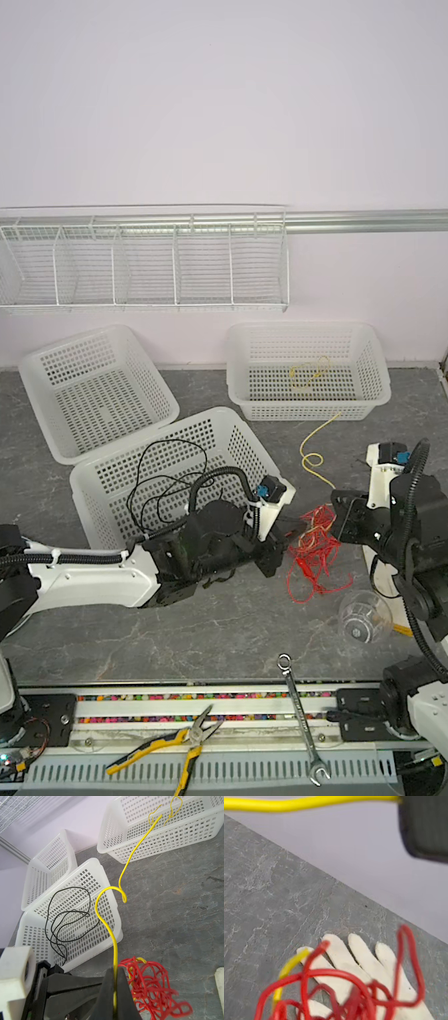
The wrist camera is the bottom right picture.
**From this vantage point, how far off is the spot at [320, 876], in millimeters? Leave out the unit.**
489

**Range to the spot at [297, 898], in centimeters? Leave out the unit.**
42.3

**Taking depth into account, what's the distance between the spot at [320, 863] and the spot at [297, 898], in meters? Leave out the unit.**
0.172

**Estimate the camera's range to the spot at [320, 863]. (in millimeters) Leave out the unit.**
581

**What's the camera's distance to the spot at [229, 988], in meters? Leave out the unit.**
0.272

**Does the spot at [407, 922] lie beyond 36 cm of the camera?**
Yes

